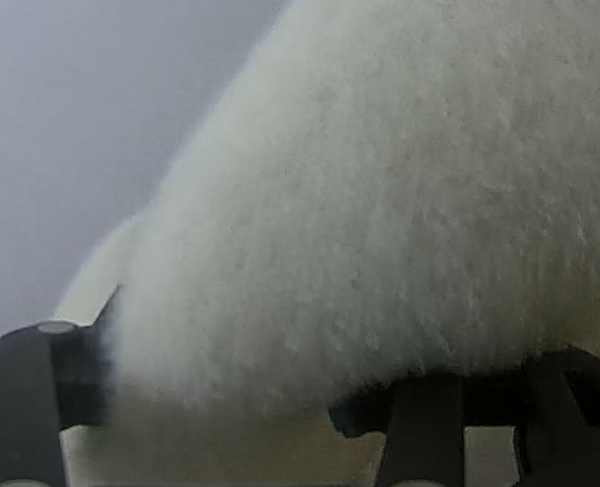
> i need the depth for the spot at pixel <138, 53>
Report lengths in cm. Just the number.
96
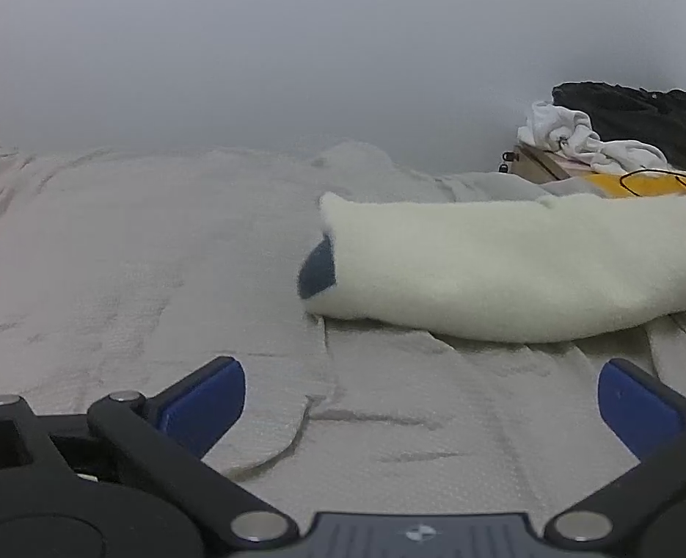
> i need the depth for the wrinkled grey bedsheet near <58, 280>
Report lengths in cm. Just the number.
61
